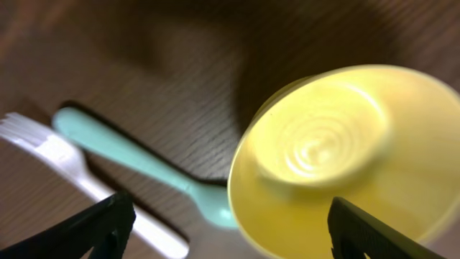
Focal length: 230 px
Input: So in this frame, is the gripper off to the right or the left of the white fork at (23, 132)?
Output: right
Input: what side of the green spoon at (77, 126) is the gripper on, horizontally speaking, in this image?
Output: right
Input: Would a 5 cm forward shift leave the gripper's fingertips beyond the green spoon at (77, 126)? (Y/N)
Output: N
